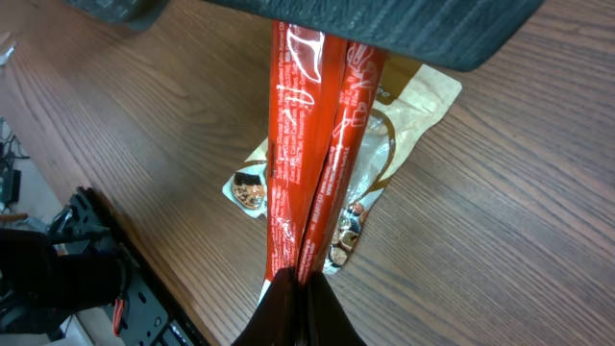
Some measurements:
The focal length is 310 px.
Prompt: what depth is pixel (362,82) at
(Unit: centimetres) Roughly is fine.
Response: Measured from the camera, pixel (362,82) is 8 centimetres away.

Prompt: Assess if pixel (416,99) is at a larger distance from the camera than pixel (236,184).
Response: no

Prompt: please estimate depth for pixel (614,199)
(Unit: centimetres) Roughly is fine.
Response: The range from the camera to pixel (614,199) is 24 centimetres.

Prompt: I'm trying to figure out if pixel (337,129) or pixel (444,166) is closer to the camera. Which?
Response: Pixel (337,129) and pixel (444,166) differ in depth, and the closer of them is pixel (337,129).

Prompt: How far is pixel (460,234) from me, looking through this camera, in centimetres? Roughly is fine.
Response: The distance between the lens and pixel (460,234) is 28 centimetres.

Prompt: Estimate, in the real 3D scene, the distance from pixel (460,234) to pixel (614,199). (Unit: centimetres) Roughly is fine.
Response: A straight line from pixel (460,234) to pixel (614,199) would be 11 centimetres long.

